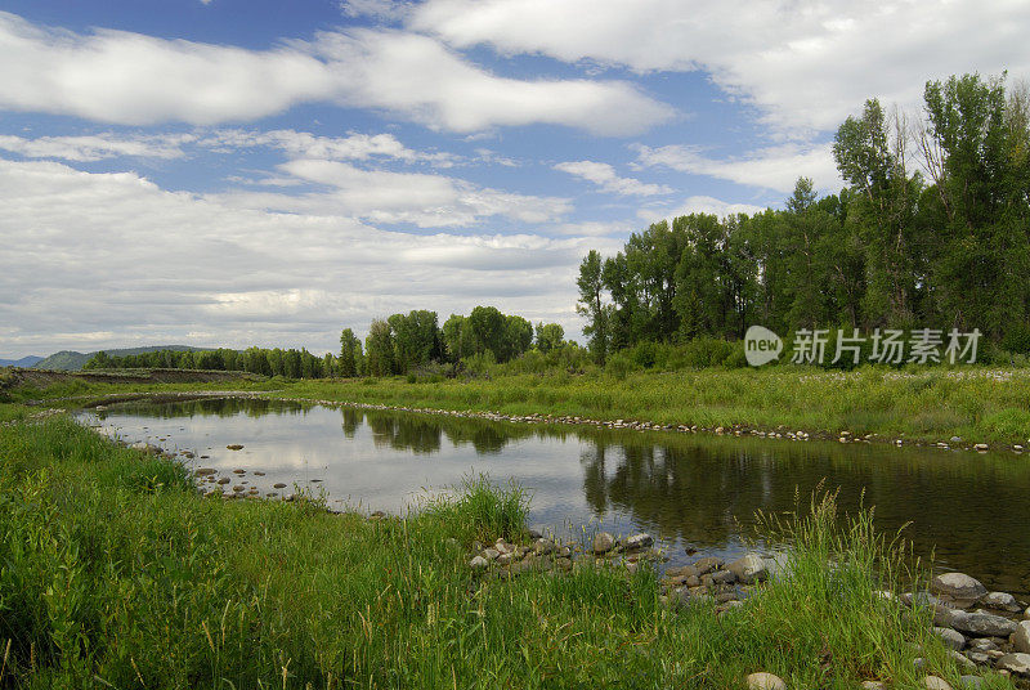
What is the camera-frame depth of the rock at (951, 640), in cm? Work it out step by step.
Opposite edges: (935, 626), (964, 649)
Actual span across the line of sight ≈ 35.3 cm
Span in the image = √((964 - 935)² + (649 - 626)²) = 37 px
Focal length ≈ 540 px
Distance = focal length × actual span / span in the image = 540 × 35.3 / 37 = 515.2 cm
